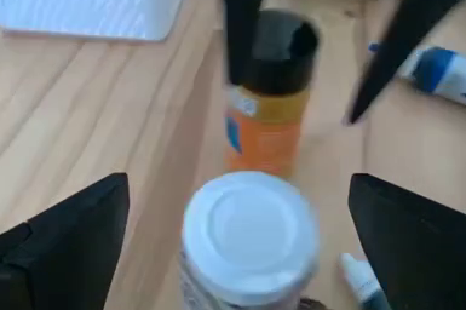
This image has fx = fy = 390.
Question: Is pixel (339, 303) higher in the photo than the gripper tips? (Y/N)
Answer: N.

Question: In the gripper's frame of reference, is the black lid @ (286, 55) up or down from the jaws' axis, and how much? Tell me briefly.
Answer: A correction of 0.9 in up.

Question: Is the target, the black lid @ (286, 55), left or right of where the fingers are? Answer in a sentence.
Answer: The answer is right.

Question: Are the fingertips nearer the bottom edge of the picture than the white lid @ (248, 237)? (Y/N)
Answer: N.

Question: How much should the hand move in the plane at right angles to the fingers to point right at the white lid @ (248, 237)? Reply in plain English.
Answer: Needs 0.1 in right and 0.9 in down to point at the white lid @ (248, 237).

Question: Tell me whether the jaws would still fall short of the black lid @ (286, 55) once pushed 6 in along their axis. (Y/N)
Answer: N.

